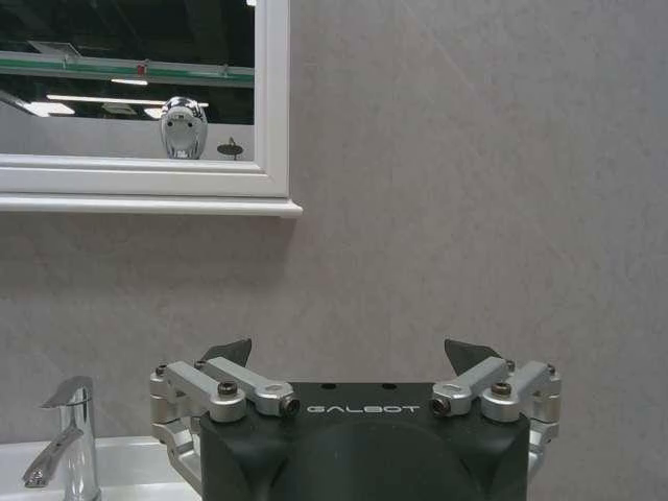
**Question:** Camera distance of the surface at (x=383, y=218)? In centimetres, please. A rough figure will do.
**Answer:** 69

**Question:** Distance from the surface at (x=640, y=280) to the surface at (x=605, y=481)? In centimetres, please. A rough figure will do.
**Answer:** 39

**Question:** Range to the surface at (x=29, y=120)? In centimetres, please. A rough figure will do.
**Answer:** 56

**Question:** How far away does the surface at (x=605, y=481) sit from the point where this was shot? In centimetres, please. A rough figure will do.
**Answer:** 76

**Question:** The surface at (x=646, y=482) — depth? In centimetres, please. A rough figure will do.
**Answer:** 77

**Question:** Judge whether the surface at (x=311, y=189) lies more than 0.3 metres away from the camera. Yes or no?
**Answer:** yes

